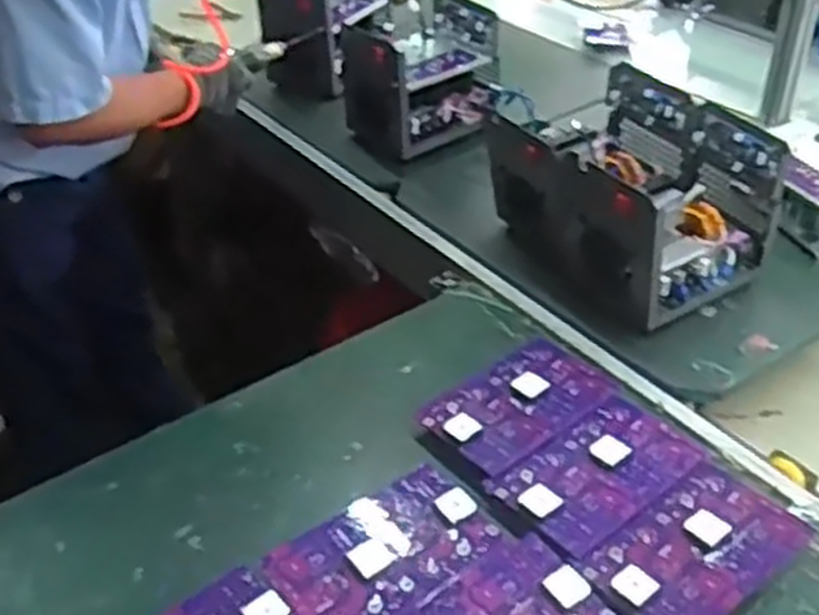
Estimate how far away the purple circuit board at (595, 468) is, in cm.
94.8
